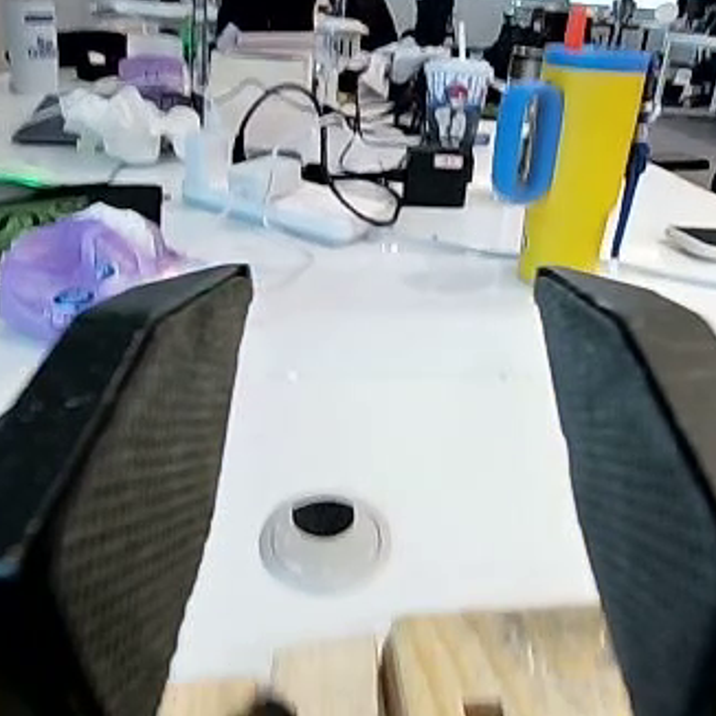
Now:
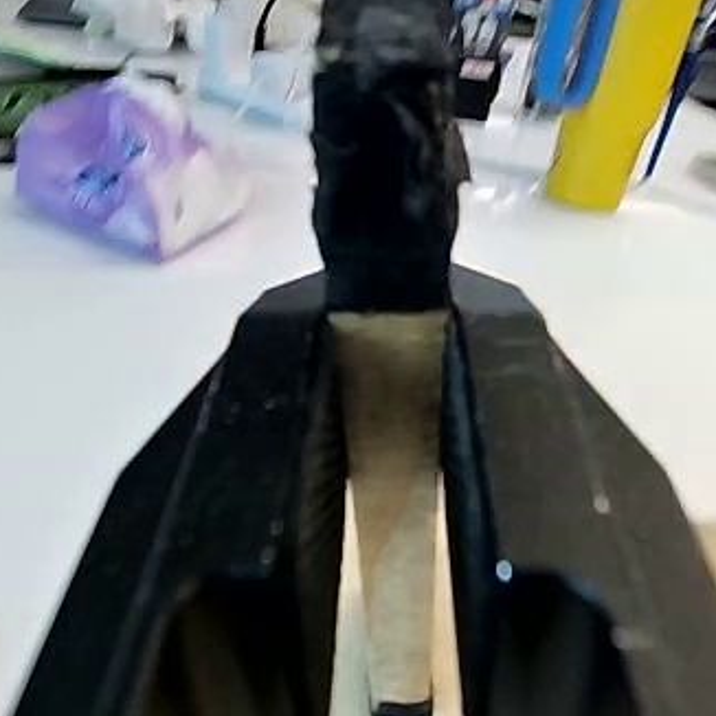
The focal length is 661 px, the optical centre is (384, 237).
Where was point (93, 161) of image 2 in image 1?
[68, 284]
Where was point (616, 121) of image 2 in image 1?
[575, 207]
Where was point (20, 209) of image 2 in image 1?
[1, 330]
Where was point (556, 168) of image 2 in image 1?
[524, 253]
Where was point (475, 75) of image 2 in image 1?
[449, 166]
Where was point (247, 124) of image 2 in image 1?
[227, 226]
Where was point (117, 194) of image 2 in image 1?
hidden
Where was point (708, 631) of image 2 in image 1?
on the gripper
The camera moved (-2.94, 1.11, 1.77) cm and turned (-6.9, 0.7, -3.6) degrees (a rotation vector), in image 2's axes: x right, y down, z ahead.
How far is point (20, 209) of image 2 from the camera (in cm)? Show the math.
Match in image 1: (1, 330)
Lens distortion: small
Corrected for the turn = (1, 330) rotated by (6.9, -0.7, 3.6) degrees = (-10, 226)
Disparity in x = -10 − 20 = -30 px
Pixels from centre = -10 − 384 = -394 px
Depth = (focal length × move right − pixels from centre × move ahead) ÷ disparity = (661 × (-2.94) − (-394) × 1.77) ÷ (-30) = (-1943.34 − (-697.38)) ÷ (-30) = -1245.96 ÷ (-30) = 41.5 cm
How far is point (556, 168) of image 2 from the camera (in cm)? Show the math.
Match in image 1: (524, 253)
Lens distortion: small
Corrected for the turn = (524, 253) rotated by (6.9, -0.7, 3.6) degrees = (517, 182)
Disparity in x = 517 − 556 = -39 px
Pixels from centre = 517 − 384 = 133 px
Depth = (focal length × move right − pixels from centre × move ahead) ÷ disparity = (661 × (-2.94) − 133 × 1.77) ÷ (-39) = (-1943.34 − 235.41) ÷ (-39) = -2178.75 ÷ (-39) = 55.9 cm
